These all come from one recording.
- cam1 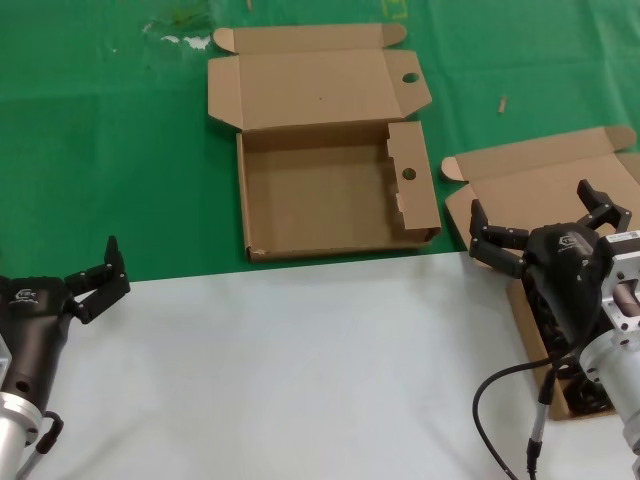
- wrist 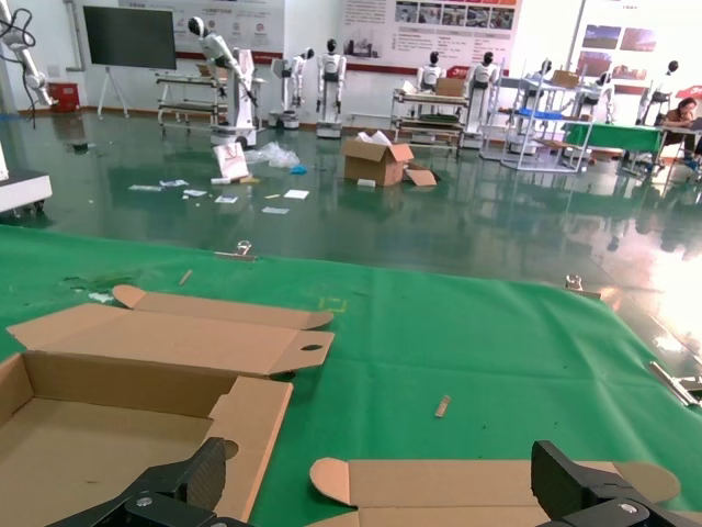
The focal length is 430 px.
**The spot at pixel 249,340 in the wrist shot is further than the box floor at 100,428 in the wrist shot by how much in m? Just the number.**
0.12

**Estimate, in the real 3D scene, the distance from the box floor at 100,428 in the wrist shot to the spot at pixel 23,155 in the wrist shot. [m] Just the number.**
4.84

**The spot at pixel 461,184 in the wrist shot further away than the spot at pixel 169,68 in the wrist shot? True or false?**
false

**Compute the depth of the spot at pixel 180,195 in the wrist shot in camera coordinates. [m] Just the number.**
3.45

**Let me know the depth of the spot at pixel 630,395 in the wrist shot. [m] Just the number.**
0.49

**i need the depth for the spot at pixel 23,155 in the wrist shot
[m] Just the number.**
4.05

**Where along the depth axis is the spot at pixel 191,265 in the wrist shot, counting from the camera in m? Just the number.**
0.72

